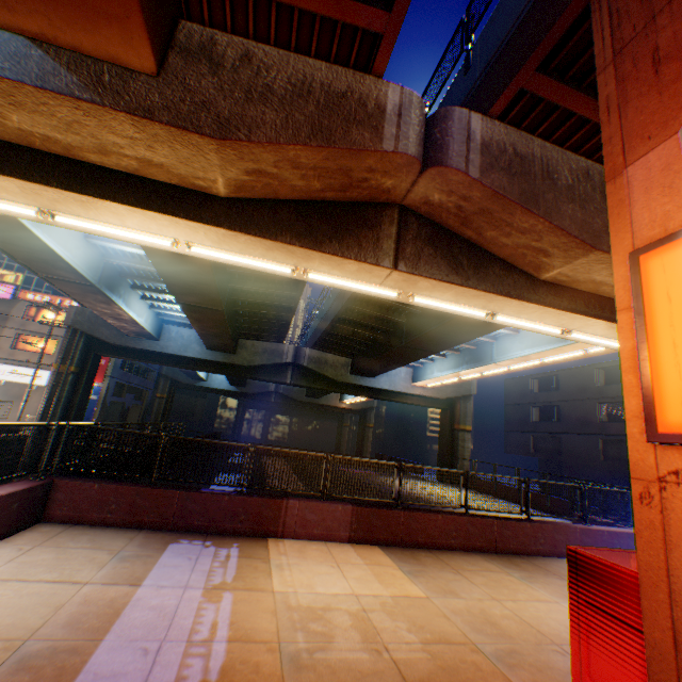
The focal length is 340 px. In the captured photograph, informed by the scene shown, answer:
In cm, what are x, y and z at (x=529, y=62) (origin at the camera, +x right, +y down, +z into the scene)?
(313, -463, 567)

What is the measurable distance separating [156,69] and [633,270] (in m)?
6.67

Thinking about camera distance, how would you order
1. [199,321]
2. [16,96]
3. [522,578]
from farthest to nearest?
[199,321] → [522,578] → [16,96]

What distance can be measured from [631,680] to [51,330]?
108 ft

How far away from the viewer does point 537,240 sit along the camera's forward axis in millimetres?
6852

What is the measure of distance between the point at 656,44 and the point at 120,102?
650 centimetres

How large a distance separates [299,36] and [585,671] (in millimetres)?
9374

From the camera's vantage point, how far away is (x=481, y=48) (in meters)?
7.35

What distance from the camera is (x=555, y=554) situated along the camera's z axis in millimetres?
10703

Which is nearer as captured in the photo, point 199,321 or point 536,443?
point 199,321

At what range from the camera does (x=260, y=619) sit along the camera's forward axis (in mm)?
5121

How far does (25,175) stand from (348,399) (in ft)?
146

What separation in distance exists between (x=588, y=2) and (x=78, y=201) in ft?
27.3

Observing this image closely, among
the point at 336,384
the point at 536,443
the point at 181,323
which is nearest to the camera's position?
the point at 181,323

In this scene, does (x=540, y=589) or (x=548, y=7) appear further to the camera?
(x=540, y=589)

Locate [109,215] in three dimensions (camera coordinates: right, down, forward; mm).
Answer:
(-4362, -2357, 6418)

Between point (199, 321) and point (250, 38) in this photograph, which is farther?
point (199, 321)

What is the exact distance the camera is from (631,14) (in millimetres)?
3770

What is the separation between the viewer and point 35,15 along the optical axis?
4559 millimetres

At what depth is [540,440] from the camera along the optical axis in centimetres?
3441

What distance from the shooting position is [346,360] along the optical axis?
27891 mm

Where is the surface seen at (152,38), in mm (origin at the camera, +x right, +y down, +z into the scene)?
(-2633, -4229, 4773)

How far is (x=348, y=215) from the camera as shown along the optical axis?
7047mm
